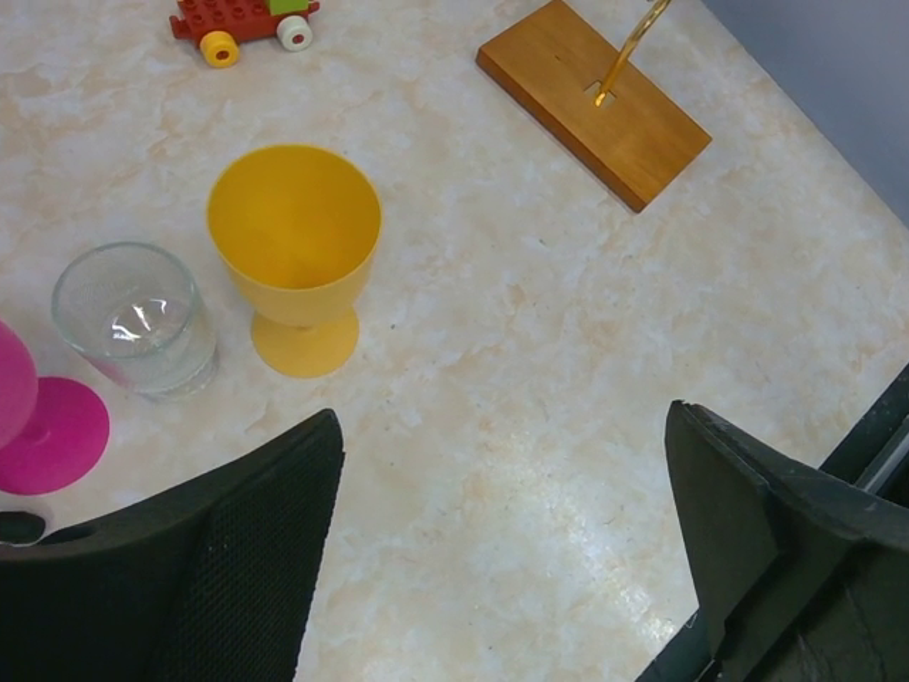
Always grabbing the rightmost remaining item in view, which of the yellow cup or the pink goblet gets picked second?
the pink goblet
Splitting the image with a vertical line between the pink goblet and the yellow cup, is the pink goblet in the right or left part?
left
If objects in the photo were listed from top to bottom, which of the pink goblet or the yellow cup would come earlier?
the yellow cup
